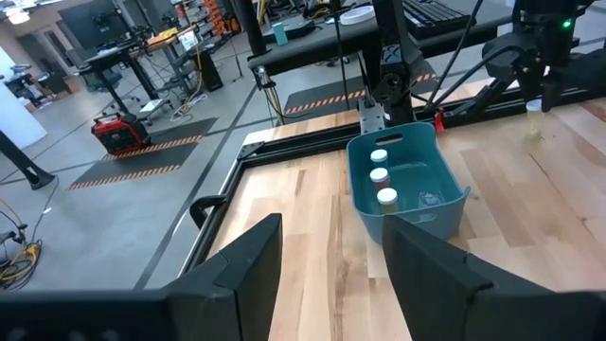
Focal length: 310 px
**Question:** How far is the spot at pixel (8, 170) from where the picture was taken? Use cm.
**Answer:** around 415.6 centimeters

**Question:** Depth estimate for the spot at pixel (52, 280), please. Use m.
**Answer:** around 2.052 meters

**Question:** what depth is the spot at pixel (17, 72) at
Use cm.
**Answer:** around 467.3 centimeters

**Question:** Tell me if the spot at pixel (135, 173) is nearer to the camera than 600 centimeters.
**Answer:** yes

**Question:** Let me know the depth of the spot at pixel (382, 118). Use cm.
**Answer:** around 69.2 centimeters

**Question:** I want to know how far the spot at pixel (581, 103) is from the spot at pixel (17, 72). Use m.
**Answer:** around 6.585 meters

